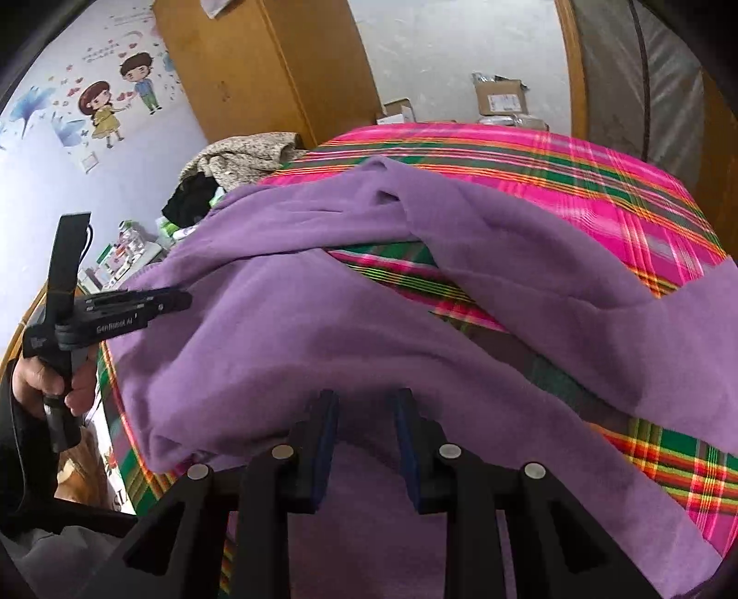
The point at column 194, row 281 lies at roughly 26.8 centimetres from the camera.
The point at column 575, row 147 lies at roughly 31.0 centimetres from the camera.
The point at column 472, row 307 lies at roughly 16.7 centimetres from the camera.
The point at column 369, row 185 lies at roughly 24.0 centimetres from the camera.
